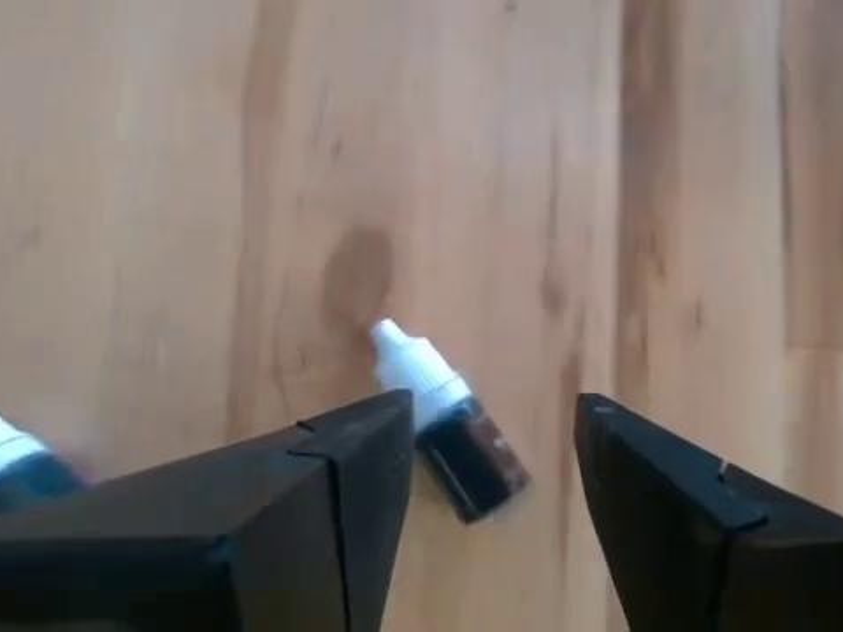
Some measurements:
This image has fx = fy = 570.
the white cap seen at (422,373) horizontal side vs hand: Left
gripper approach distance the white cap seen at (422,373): 2 centimeters
